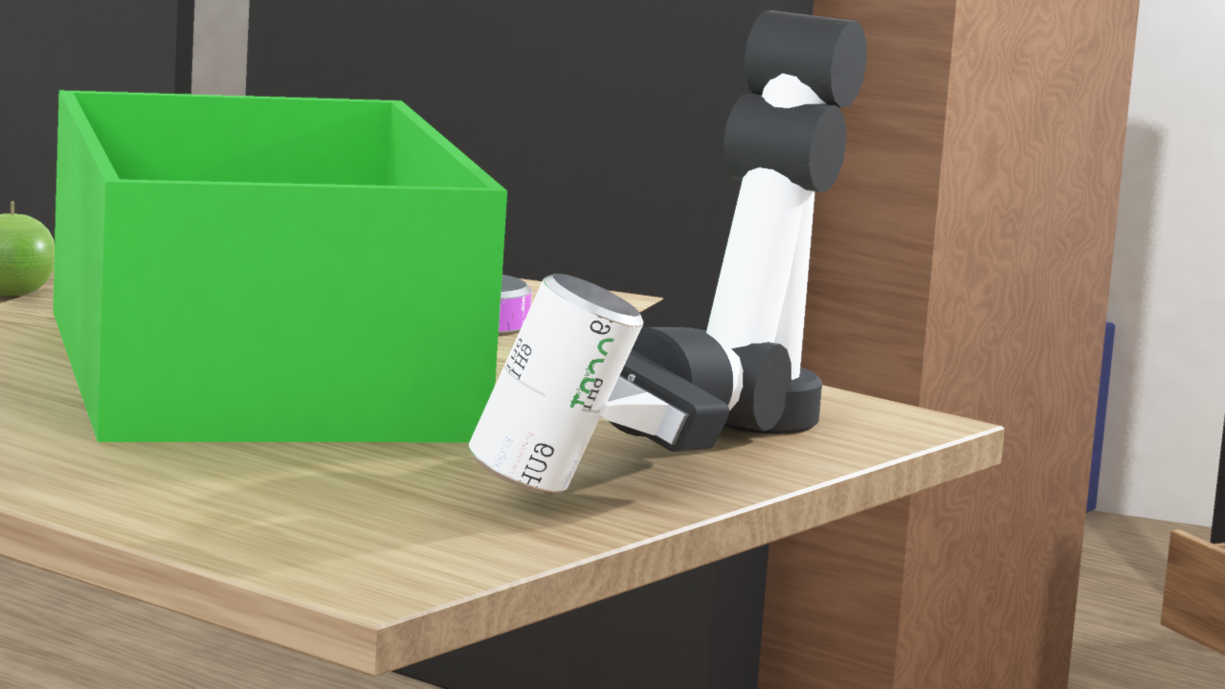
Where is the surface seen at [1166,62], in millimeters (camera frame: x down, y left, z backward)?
(-412, -809, -4500)

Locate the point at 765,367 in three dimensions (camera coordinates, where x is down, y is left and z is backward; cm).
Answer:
(1.6, -10.3, -207.9)

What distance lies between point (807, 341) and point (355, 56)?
0.646m

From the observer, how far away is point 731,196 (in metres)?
3.319

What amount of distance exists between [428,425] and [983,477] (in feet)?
5.103

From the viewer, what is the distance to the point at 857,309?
3371mm

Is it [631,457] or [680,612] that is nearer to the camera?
[631,457]

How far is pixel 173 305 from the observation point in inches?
77.77

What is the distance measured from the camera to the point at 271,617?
170.1 cm

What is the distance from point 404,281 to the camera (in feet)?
6.593

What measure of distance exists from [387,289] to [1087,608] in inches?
91.79

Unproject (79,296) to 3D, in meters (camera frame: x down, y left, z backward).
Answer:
(-0.033, 0.366, -2.117)

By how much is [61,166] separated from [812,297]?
4.244ft

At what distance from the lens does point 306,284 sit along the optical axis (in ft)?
6.541

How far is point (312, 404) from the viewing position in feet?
6.605

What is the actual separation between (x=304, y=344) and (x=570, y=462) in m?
0.232

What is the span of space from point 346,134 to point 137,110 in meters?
0.160

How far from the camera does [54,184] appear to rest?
14.266 ft

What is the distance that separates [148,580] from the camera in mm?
1755

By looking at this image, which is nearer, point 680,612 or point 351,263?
point 351,263

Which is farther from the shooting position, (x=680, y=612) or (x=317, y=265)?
(x=680, y=612)
